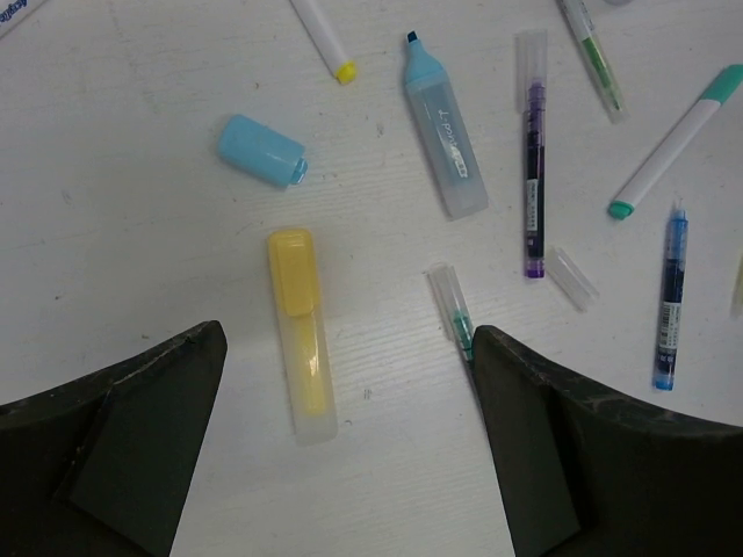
- Where does the yellow highlighter at pixel (290, 246) sit laterally compared with the fingertips, in centimetres? Answer in JSON. Positive means right.
- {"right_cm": -3.3}
- How far from the camera would you say the yellow highlighter at pixel (290, 246) is, in centimetres? Answer in JSON.
- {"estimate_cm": 23.8}
- From the wrist camera view, how far is the purple pen at pixel (532, 41) from the fingertips, in centimetres? Answer in JSON.
- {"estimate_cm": 22.0}
- Which of the blue pen at pixel (675, 267) and the teal-capped marker at pixel (721, 89) sits nearer to my fingertips? Answer in JSON.
- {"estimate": "blue pen"}
